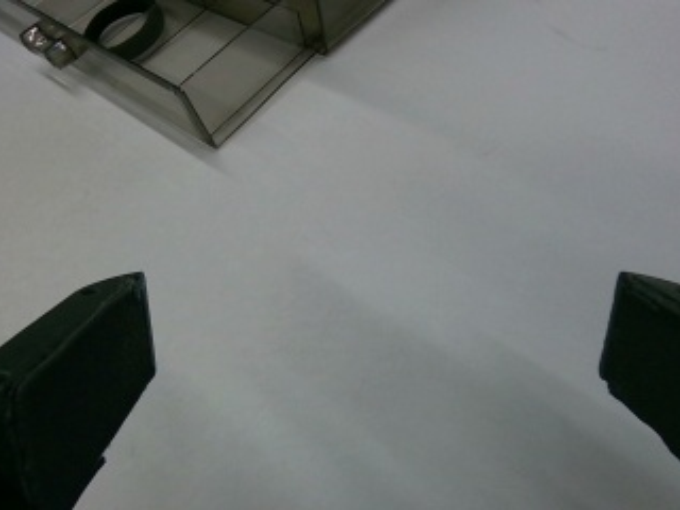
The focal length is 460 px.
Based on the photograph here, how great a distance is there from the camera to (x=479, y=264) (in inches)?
5.69

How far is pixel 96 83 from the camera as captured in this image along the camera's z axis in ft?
0.743

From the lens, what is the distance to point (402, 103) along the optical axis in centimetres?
18.7

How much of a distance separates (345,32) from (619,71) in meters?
0.114

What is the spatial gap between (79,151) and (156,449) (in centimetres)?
13.9

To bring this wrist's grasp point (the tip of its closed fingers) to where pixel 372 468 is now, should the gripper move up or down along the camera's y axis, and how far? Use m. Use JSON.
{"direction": "down", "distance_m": 0.049}

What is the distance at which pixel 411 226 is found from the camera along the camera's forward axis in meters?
0.156

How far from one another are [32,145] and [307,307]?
16.0cm

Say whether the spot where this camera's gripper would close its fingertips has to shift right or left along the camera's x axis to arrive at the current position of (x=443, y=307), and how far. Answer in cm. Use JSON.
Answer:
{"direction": "right", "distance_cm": 2.4}

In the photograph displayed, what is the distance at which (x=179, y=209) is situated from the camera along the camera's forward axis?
6.90 inches

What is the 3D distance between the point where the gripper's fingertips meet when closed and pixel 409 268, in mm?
38

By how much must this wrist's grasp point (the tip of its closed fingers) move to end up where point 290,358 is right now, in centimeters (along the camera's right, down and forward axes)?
(-2.2, 2.4, 2.5)

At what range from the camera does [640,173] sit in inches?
6.05

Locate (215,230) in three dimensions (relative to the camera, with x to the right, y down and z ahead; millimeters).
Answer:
(-45, -9, 167)

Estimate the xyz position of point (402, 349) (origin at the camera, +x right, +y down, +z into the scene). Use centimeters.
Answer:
(1.8, 2.7, 13.4)

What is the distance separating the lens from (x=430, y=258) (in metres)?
0.148

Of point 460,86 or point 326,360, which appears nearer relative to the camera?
point 326,360

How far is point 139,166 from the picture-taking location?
191mm

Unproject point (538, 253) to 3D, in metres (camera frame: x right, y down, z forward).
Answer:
(0.061, 0.000, 0.144)

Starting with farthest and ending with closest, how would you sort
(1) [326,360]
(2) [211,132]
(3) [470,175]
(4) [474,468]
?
(2) [211,132] > (3) [470,175] > (1) [326,360] > (4) [474,468]

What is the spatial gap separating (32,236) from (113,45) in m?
0.120

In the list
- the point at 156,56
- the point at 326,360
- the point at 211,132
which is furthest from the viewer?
the point at 156,56

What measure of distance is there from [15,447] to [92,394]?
1.4cm

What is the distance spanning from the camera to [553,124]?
17.0cm

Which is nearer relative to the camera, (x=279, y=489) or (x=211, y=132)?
(x=279, y=489)

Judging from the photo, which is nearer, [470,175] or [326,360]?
[326,360]

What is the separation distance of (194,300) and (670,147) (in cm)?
16.9
